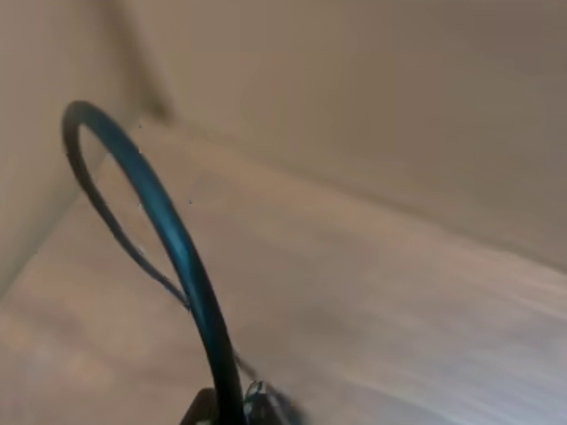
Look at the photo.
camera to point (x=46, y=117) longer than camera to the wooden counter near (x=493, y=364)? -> yes
